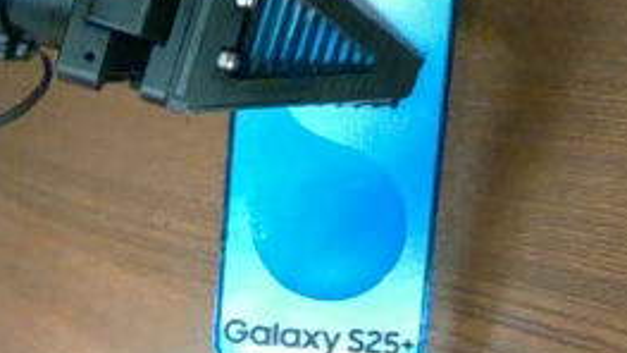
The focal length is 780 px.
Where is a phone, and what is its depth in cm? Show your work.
Location: (323, 306)
Edges: (232, 143), (439, 161)
Apparent size = √((439 − 232)² + (161 − 143)²) = 208 px
True size ≈ 7.3 cm
Distance from the camera = focal length × true size ÷ apparent size = 780 × 7.3 ÷ 208 = 27.4 cm
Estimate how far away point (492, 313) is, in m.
0.28
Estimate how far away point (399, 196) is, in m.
0.27
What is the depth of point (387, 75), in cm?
26.2
